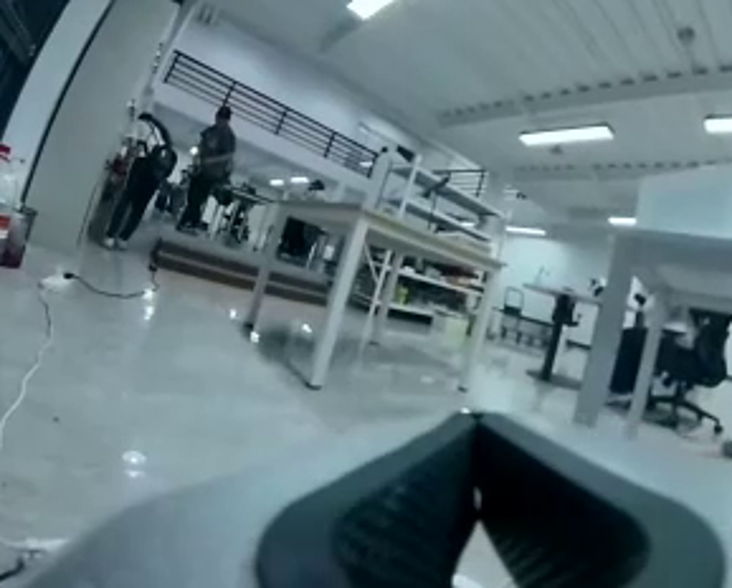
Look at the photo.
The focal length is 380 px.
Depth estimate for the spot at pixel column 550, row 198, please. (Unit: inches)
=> I'd estimate 165.7 in.
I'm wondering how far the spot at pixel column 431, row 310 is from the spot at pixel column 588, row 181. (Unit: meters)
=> About 2.536 m, straight-line.
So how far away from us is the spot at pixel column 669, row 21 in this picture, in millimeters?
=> Around 1634 mm.
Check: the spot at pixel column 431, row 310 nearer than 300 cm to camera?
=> No.
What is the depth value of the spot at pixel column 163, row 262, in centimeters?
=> That's 298.6 cm.
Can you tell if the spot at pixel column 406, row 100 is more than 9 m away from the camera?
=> No.
